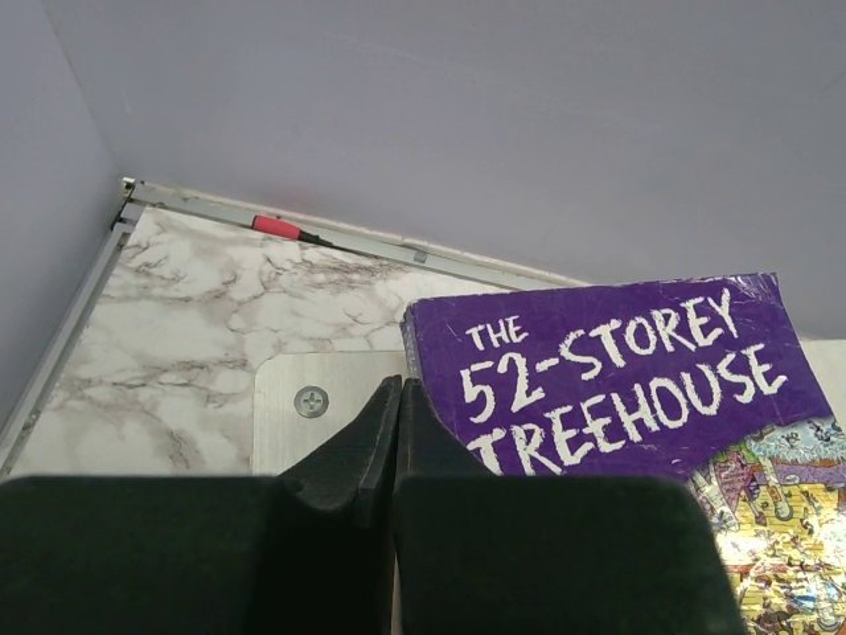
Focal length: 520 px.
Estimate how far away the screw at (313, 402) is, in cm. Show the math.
Actual size: about 1.2 cm
Endpoints: (294, 402), (328, 402)
Apparent size = 328 - 294 = 34 px
Depth = focal length * actual size / apparent size = 520 * 1.2 / 34 = 18.4 cm
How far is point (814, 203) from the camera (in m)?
0.524
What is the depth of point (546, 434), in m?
0.151
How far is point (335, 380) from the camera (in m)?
0.190
